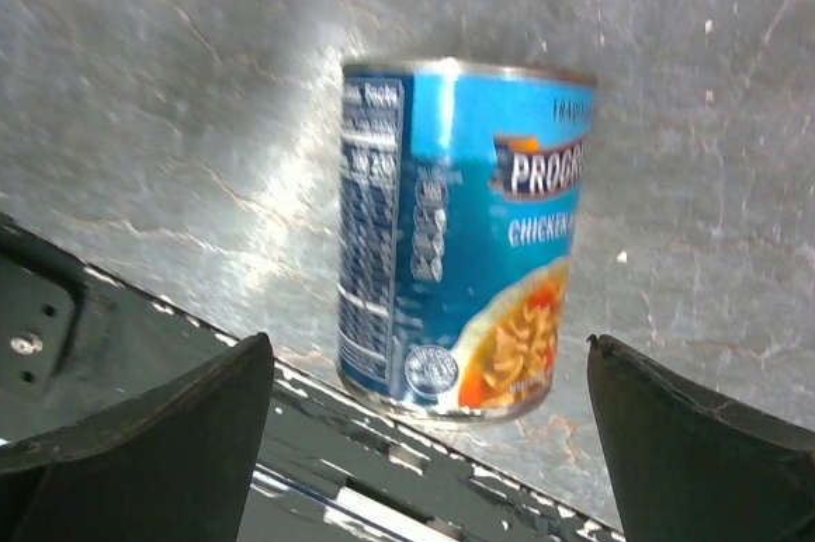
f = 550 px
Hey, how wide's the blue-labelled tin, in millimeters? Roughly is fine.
The real width of the blue-labelled tin is roughly 75 mm.

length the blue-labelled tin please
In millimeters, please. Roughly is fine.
The estimate for the length of the blue-labelled tin is 107 mm.

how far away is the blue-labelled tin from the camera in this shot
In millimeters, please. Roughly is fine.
The range from the camera to the blue-labelled tin is 153 mm.

